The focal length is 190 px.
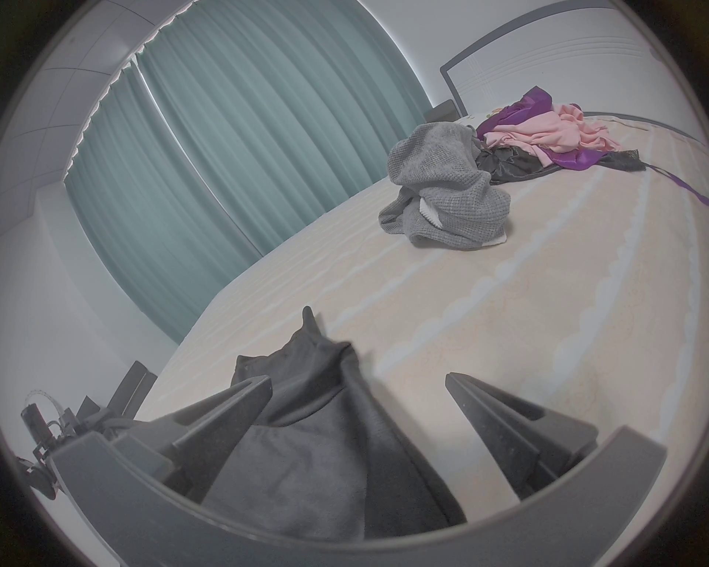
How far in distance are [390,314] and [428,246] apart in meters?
0.10

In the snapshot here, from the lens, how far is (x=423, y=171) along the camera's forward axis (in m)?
0.19

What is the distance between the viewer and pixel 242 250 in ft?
4.46

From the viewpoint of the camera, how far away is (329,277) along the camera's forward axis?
296 mm

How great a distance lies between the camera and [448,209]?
0.533ft

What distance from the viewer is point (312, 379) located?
128mm

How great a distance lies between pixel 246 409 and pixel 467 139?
376mm

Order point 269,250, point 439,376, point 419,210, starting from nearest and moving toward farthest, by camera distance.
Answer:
point 439,376 → point 419,210 → point 269,250

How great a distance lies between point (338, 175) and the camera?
1.22 m

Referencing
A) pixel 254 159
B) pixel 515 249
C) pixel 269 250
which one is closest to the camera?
pixel 515 249

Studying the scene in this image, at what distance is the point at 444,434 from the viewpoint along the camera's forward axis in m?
0.08

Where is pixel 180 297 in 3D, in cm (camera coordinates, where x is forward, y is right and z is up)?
(145.4, -168.7, -13.4)

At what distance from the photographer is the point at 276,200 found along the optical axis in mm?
1236

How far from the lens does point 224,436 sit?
5.0cm

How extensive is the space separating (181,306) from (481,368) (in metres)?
2.30

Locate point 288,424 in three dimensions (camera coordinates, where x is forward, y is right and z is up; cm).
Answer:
(11.6, -4.8, -10.3)

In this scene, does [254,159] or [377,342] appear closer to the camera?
[377,342]

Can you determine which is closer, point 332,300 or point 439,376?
point 439,376

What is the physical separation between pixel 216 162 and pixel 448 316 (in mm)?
1619

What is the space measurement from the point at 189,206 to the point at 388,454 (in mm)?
1776

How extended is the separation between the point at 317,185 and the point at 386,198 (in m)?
0.91

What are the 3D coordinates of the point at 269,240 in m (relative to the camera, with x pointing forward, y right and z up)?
(1.363, -0.646, 0.326)

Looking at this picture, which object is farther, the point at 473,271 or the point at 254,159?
the point at 254,159
